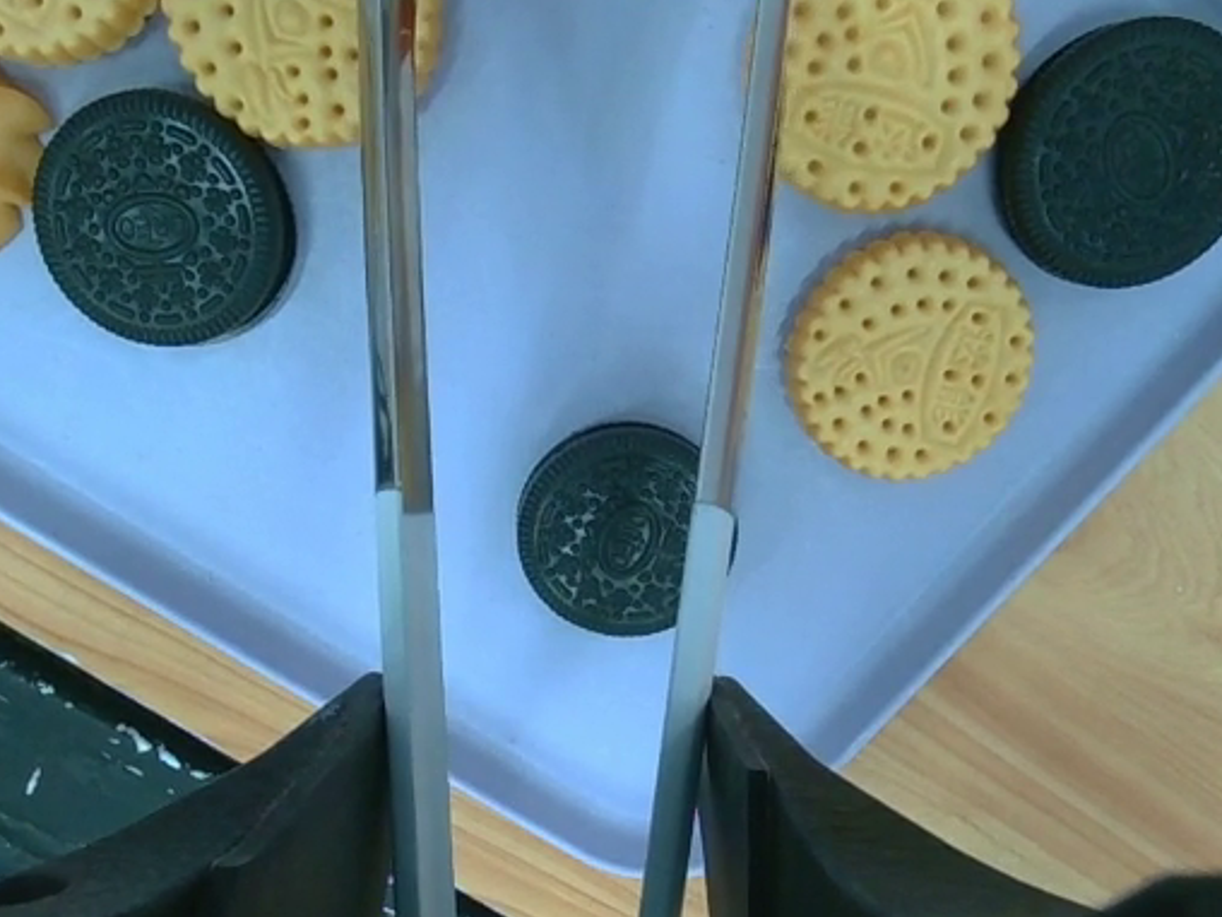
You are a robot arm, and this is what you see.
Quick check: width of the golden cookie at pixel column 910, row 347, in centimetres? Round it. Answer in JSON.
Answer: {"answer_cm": 5}
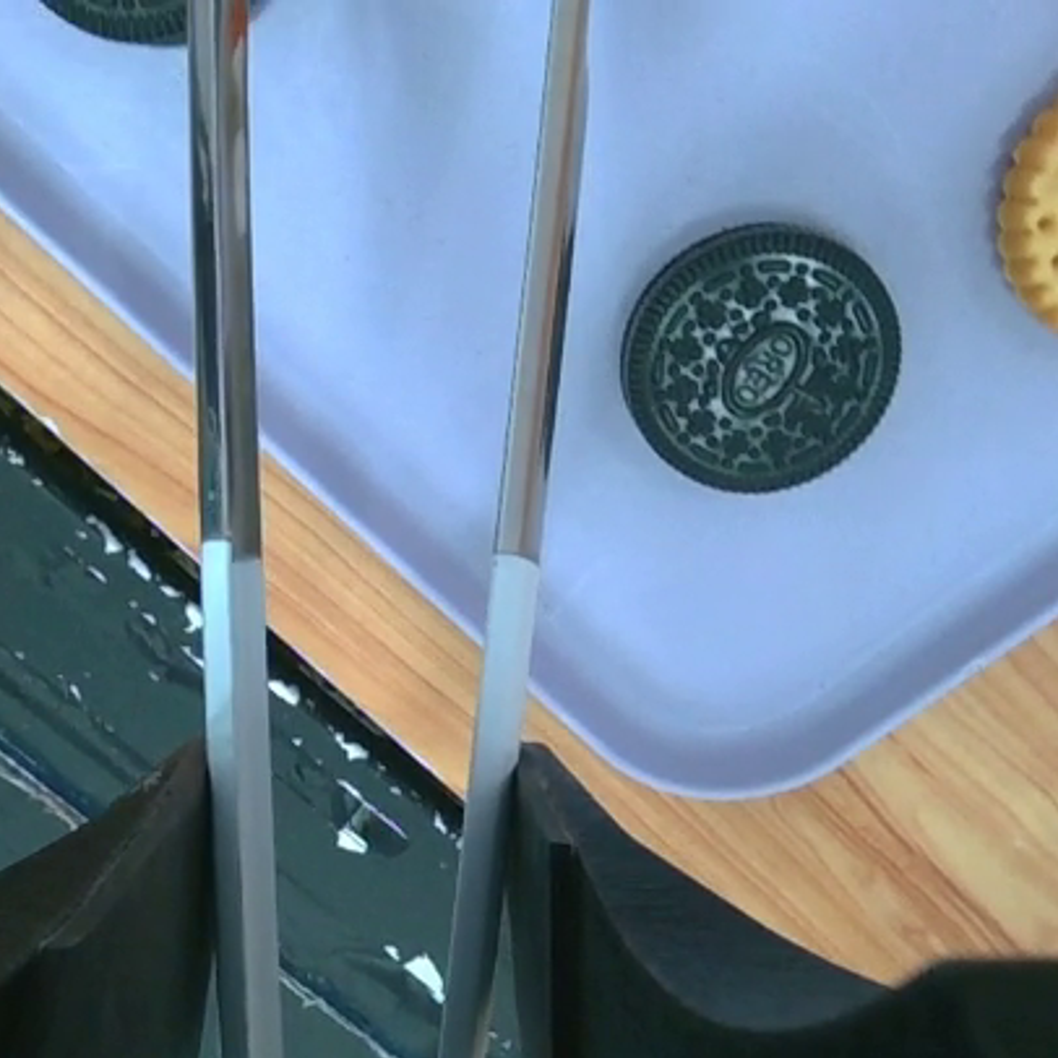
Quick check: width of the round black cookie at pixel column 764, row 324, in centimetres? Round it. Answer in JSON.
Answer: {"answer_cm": 4}
